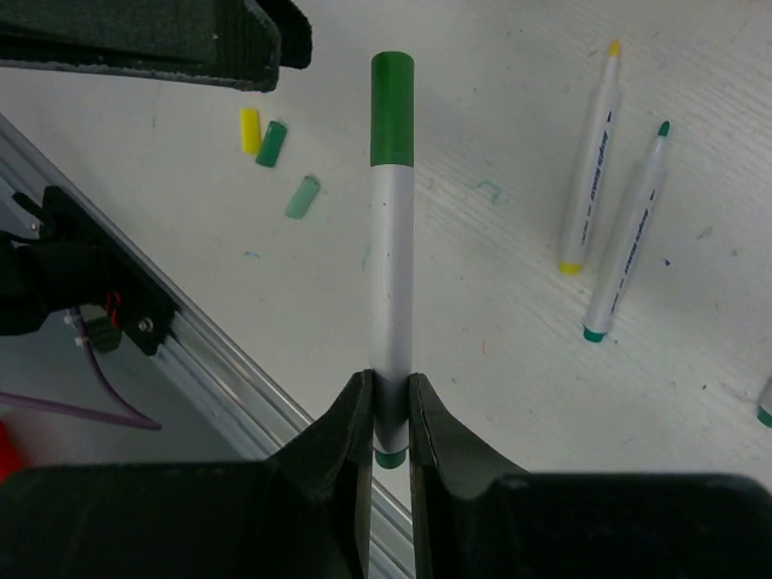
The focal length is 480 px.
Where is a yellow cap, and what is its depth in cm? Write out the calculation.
Position in the image: (250, 117)
Endpoints: (249, 107), (252, 153)
Apparent span = √((252 - 249)² + (153 - 107)²) = 46 px
True span ≈ 3.1 cm
Distance from the camera = focal length × true span / apparent span = 480 × 3.1 / 46 = 32.3 cm
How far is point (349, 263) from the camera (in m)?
0.33
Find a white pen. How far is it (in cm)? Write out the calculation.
Position in the image: (633, 217)
Endpoints: (592, 341), (666, 121)
Apparent span = √((666 - 592)² + (341 - 121)²) = 232 px
True span ≈ 11.3 cm
Distance from the camera = focal length × true span / apparent span = 480 × 11.3 / 232 = 23.4 cm
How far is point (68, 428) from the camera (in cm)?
59.8
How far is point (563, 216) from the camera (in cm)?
25.1
